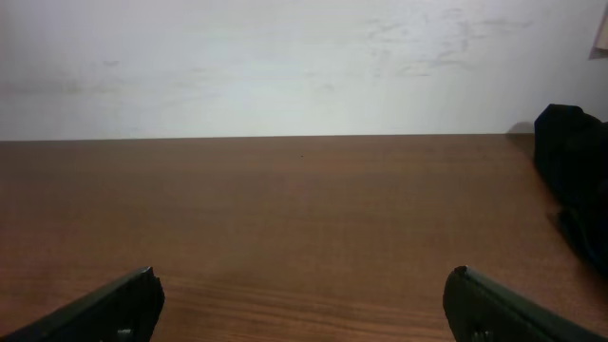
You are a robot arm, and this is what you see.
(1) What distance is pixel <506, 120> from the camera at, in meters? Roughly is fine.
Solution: 0.55
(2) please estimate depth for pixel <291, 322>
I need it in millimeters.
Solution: 275
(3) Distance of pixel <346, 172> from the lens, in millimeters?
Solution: 496
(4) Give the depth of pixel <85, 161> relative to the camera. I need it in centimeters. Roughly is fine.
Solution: 64
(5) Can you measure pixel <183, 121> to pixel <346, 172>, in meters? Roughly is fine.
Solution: 0.39
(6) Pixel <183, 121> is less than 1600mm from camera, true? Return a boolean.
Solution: True
